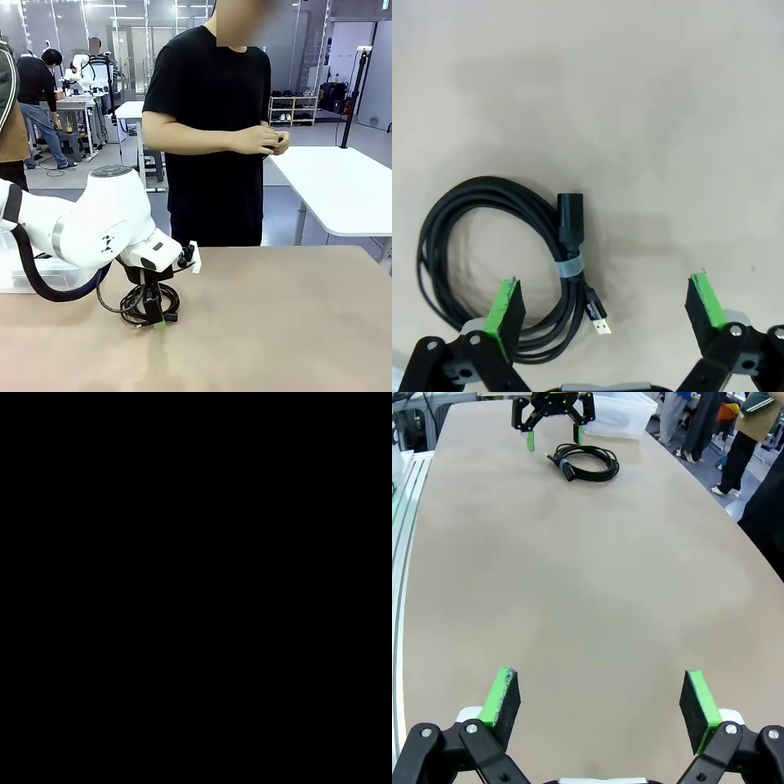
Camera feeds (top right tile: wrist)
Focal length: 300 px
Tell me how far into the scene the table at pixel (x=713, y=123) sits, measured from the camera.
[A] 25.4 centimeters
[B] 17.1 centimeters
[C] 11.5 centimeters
[B]
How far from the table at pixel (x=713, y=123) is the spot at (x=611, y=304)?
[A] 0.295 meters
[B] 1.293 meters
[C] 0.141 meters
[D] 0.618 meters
[C]
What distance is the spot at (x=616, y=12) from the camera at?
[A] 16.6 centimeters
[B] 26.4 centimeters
[A]
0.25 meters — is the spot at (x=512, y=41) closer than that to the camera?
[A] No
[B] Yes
[B]
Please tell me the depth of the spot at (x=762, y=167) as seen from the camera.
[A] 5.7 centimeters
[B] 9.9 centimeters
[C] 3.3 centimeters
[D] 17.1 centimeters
[D]
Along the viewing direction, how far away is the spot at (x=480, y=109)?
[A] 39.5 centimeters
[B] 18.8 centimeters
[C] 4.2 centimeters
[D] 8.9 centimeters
[B]
